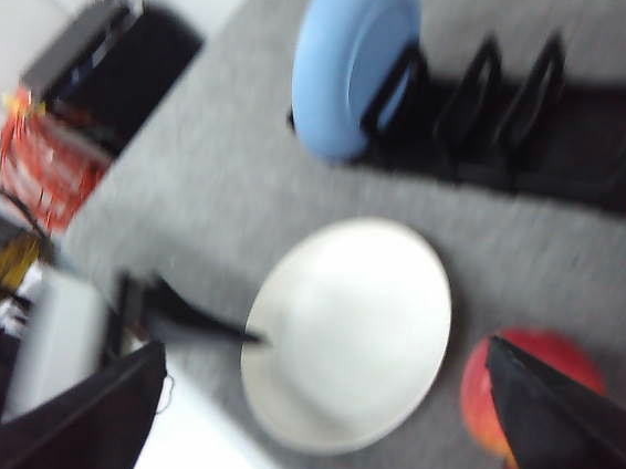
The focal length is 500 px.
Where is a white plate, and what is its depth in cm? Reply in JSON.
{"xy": [351, 311], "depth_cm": 44.3}
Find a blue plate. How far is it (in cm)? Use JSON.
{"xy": [363, 16], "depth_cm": 39.0}
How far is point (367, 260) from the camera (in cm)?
45.1
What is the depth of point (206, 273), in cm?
58.5
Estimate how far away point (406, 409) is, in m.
0.356
